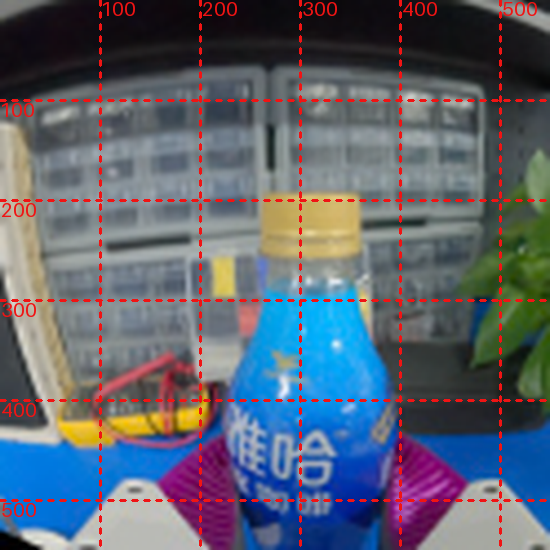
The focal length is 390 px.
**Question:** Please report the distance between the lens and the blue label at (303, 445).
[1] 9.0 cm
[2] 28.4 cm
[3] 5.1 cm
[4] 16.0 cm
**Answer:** 1

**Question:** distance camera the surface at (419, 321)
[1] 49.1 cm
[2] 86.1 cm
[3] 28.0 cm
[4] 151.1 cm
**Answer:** 1

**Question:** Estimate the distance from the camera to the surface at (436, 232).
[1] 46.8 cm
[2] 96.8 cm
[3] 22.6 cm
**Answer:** 1

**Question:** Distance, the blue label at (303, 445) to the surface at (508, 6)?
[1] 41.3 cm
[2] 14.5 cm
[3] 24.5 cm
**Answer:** 1

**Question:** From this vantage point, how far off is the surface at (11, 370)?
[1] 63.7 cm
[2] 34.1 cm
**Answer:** 2

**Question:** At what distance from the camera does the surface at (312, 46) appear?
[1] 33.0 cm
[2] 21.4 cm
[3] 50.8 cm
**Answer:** 3

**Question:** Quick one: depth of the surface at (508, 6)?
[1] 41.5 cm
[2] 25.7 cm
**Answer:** 2

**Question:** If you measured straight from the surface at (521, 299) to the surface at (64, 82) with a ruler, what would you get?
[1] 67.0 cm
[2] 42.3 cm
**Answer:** 1

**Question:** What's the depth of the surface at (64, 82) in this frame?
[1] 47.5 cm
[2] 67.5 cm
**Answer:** 1

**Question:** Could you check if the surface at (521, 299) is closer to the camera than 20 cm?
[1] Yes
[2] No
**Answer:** 2

